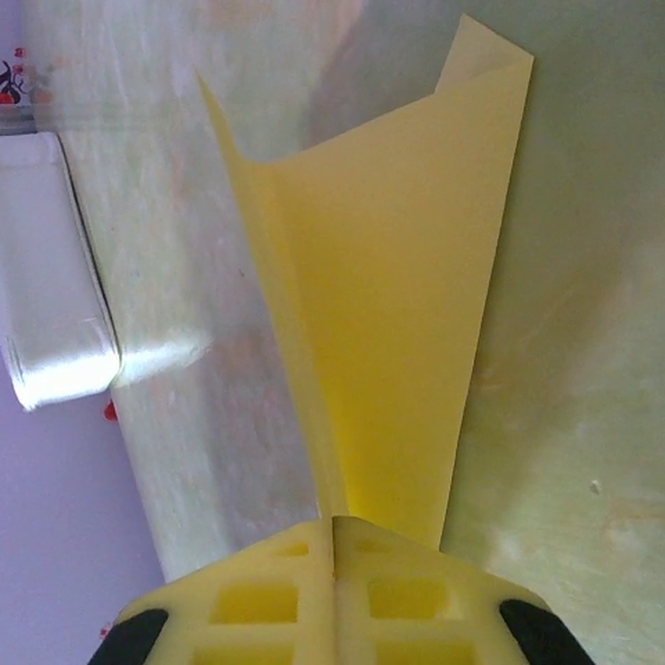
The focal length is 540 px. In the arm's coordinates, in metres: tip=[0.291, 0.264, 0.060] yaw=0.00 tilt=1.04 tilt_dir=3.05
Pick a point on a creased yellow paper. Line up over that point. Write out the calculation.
Creased yellow paper: pixel (401, 277)
Going straight down, the gripper lands at: (522, 459)
Offset right in the picture ≈ -0.036 m
Offset up in the picture ≈ 0.033 m
Picture right, in the arm's axes = (cos(yaw), sin(yaw)) = (cos(0.00), sin(0.00)) = (1.000, 0.000)
Picture up, in the arm's axes = (-sin(yaw), cos(yaw)) = (0.000, 1.000)
Move = offset right · picture right + offset up · picture up = -0.036 · (1.000, 0.000) + 0.033 · (0.000, 1.000) = (-0.036, 0.033) m
Goal = tip + move = (0.291, 0.264) + (-0.036, 0.033) = (0.255, 0.297) m
Length of the move = √((-0.036)² + 0.033²) = 0.049 m
Lined up to begin with (within 0.02 m)? 0.049 ≥ 0.02, so no
